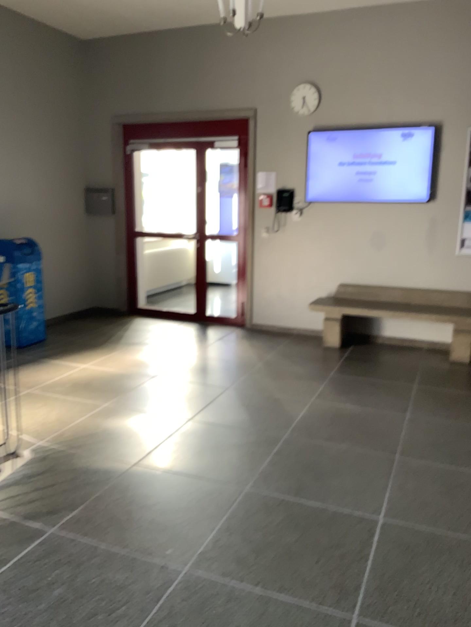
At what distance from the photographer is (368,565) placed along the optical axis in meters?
2.20

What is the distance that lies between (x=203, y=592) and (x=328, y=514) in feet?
2.57

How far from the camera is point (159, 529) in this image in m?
2.44

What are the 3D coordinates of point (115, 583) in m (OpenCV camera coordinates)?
(-0.48, 1.07, 2.09)

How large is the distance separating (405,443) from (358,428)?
0.33m

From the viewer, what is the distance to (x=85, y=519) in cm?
250

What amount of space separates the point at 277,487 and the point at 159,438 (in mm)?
906

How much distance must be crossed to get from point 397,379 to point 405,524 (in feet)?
7.17

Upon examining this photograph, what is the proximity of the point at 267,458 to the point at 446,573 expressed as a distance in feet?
3.87

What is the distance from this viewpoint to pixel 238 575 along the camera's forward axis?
213 centimetres

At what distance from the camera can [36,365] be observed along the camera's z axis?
15.3 feet

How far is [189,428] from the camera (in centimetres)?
350

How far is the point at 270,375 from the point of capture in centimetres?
460

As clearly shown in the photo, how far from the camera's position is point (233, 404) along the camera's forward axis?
393 centimetres

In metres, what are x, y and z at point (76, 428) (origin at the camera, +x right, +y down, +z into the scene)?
(-1.05, 0.77, 3.47)

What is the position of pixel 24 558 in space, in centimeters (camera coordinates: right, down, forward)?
(-89, 104, 223)

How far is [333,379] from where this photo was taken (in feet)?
14.8
